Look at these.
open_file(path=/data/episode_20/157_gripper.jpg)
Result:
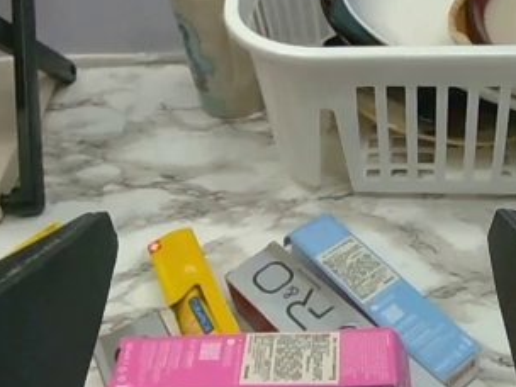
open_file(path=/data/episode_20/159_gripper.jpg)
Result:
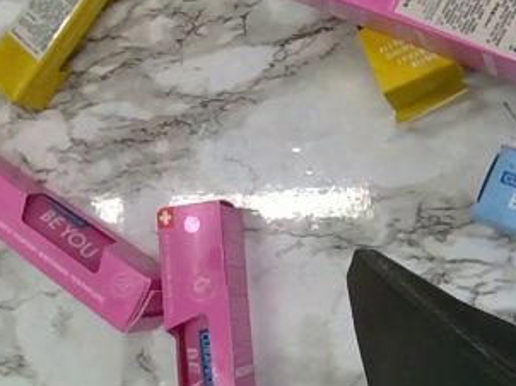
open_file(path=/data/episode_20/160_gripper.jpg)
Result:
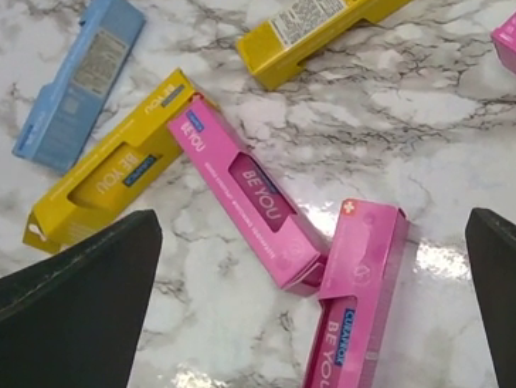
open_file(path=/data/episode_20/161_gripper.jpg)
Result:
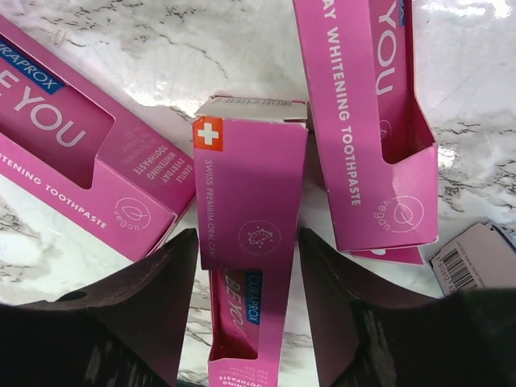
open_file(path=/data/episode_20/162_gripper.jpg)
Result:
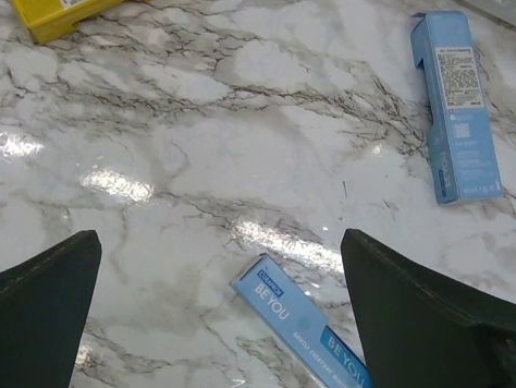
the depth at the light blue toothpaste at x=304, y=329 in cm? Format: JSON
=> {"result_cm": 29.4}
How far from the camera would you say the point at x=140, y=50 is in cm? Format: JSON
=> {"result_cm": 35.0}
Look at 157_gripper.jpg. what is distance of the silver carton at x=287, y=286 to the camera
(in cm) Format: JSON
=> {"result_cm": 45.8}
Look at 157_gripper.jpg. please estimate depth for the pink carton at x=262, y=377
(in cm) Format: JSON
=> {"result_cm": 37.3}
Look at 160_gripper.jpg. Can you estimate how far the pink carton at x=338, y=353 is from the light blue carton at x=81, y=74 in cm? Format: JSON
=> {"result_cm": 32.1}
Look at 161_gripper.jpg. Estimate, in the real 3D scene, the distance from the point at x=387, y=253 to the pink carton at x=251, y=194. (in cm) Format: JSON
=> {"result_cm": 5.1}
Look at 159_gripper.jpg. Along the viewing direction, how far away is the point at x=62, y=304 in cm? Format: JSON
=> {"result_cm": 40.1}
